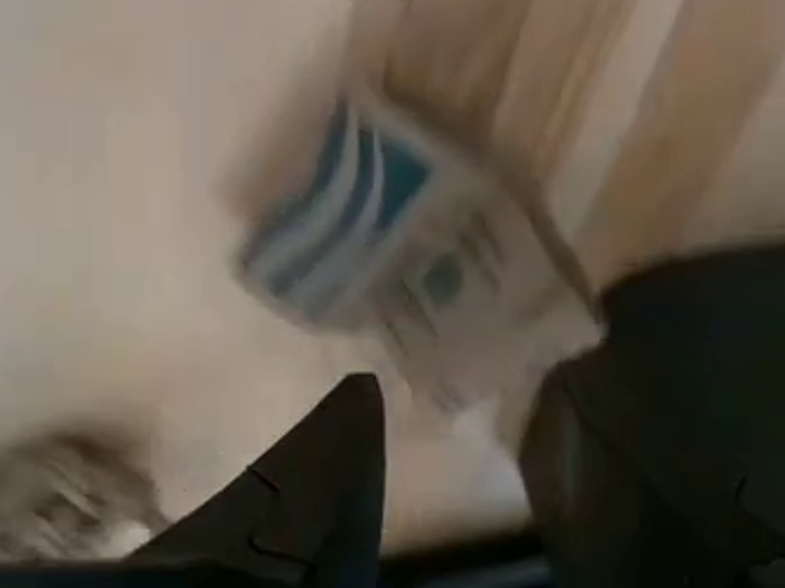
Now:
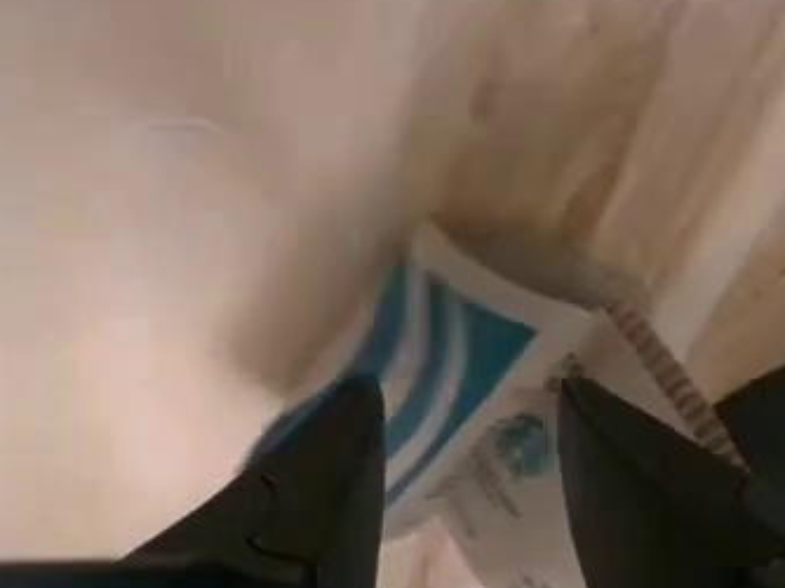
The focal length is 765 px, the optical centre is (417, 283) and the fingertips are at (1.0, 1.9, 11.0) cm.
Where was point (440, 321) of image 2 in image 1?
[367, 157]
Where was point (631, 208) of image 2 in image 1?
[520, 101]
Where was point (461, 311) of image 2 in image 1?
[381, 150]
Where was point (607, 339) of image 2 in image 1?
[504, 203]
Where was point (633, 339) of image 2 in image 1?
[530, 217]
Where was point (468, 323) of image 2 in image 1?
[385, 158]
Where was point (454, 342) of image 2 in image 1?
[376, 172]
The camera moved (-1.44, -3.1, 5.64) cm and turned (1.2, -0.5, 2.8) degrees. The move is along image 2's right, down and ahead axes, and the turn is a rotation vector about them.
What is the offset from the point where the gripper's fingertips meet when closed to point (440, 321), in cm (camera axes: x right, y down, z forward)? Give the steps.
Match in image 1: (367, 157)
Lens distortion: small
With the camera's turn undone = (367, 157) rotated by (-1.2, 0.5, -2.8) degrees = (368, 176)
Disparity in y = 176 − 321 = -145 px
Pixels from centre = 176 − 283 = -107 px
Depth = (focal length × move down − pixels from centre × move ahead) ÷ disparity = (765 × (-3.1) − (-107) × 5.64) ÷ (-145) = (-2371.5 − (-603.48)) ÷ (-145) = -1768.02 ÷ (-145) = 12.2 cm
Right of the camera = (x − centre x) × depth ÷ focal length = (440 − 417) × 12.2 ÷ 765 = 0.4 cm
Down from the camera = (y − centre y) × depth ÷ focal length = (321 − 283) × 12.2 ÷ 765 = 0.6 cm
From the fingertips = (right, down, depth) − fingertips = (0.4, 0.6, 12.2) − (1.0, 1.9, 11.0) = (-0.6, -1.3, 1.2) cm
Between the fingers? no
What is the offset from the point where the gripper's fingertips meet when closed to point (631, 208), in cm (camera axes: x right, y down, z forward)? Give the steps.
Match in image 1: (520, 101)
Lens distortion: small
With the camera's turn undone = (520, 101) rotated by (-1.2, 0.5, -2.8) degrees = (518, 113)
Disparity in x = 518 − 631 = -113 px
Pixels from centre = 518 − 417 = 101 px
Depth = (focal length × move right − pixels from centre × move ahead) ÷ disparity = (765 × (-1.44) − 101 × 5.64) ÷ (-113) = (-1101.6 − 569.64) ÷ (-113) = -1671.24 ÷ (-113) = 14.8 cm
Right of the camera = (x − centre x) × depth ÷ focal length = (631 − 417) × 14.8 ÷ 765 = 4.1 cm
Down from the camera = (y − centre y) × depth ÷ focal length = (208 − 283) × 14.8 ÷ 765 = -1.5 cm
From the fingertips = (right, down, depth) − fingertips = (4.1, -1.5, 14.8) − (1.0, 1.9, 11.0) = (3.1, -3.4, 3.8) cm
Between the fingers? no
